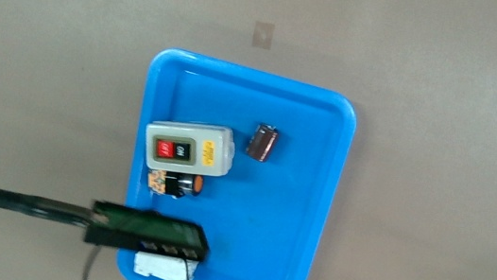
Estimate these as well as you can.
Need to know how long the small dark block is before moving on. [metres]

0.043 metres.

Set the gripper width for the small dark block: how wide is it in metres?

0.028 metres.

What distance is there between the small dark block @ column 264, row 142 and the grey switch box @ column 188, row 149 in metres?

0.092 metres.

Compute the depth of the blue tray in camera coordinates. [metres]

0.455 metres.

